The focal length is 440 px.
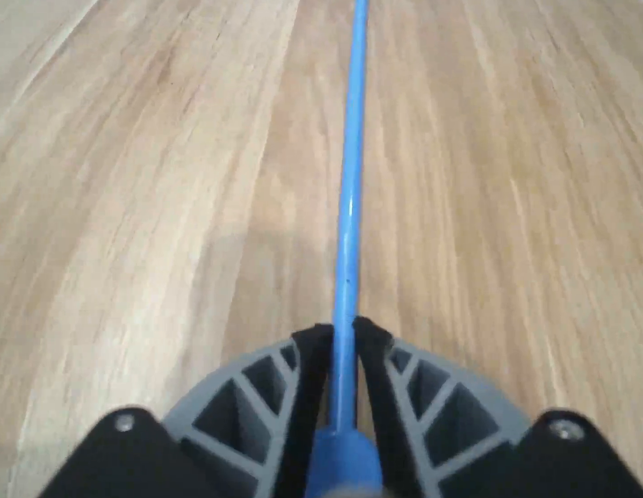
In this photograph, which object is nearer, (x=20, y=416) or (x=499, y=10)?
(x=20, y=416)

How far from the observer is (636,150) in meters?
0.183

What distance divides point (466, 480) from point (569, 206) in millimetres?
128

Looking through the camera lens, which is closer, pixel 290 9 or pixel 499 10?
pixel 290 9

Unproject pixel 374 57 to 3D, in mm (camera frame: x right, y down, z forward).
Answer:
(24, -89, 197)

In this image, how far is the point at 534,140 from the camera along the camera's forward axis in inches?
6.98

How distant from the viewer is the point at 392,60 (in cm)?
19.7

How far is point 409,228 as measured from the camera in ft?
0.477

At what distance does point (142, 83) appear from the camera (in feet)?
0.560

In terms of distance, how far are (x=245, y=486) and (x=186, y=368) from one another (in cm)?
5.1

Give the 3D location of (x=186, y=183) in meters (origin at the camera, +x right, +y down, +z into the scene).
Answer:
(-0.045, -0.021, 0.146)

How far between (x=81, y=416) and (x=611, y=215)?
7.41 inches

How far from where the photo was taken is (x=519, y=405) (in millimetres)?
117

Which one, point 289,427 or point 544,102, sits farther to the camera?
point 544,102

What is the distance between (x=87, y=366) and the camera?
0.112m

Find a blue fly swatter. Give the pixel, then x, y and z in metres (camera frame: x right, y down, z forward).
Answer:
[352,157], at (0.011, -0.033, 0.158)

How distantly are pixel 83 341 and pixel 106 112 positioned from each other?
0.295 feet

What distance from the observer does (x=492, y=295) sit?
13.5cm
